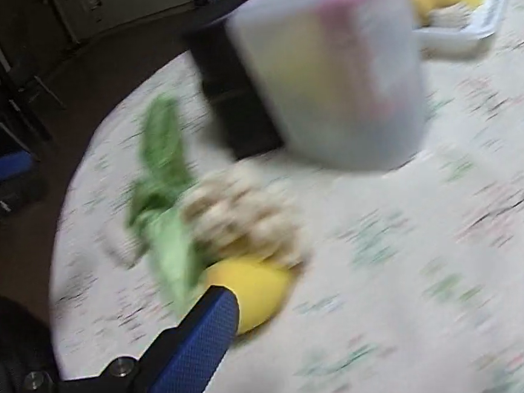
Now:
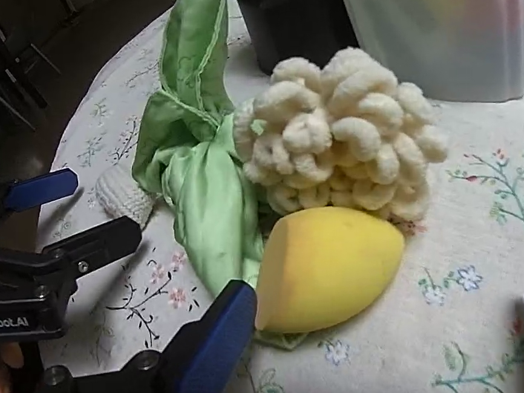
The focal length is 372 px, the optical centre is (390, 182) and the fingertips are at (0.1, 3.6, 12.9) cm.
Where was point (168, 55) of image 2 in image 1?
[145, 147]
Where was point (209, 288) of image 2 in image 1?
[173, 304]
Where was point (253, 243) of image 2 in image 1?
[199, 275]
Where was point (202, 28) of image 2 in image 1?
[166, 130]
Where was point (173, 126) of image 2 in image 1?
[151, 197]
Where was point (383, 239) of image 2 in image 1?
[269, 280]
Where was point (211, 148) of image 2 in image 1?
[173, 215]
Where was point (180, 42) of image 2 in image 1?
[152, 140]
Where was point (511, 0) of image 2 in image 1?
[371, 103]
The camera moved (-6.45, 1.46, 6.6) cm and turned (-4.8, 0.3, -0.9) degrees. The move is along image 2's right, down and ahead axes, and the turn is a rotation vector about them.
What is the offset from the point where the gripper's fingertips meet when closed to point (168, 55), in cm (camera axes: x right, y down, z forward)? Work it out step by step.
Match in image 1: (145, 147)
Lens distortion: too large to triangulate
Estimated depth ≈ 13.6 cm
Right of the camera ≈ -9.8 cm
Down from the camera ≈ -5.6 cm
From the fingertips = (right, down, depth) - fingertips = (-9.8, -5.6, 13.6) - (0.1, 3.6, 12.9) = (-9.9, -9.2, 0.7) cm
Between the fingers? no
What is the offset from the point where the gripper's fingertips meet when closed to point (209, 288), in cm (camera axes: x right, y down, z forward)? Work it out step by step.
Match in image 1: (173, 304)
Lens distortion: too large to triangulate
Estimated depth ≈ 11.3 cm
Right of the camera ≈ -6.2 cm
Down from the camera ≈ 3.6 cm
From the fingertips = (right, down, depth) - fingertips = (-6.2, 3.6, 11.3) - (0.1, 3.6, 12.9) = (-6.3, 0.0, -1.6) cm
Between the fingers? no
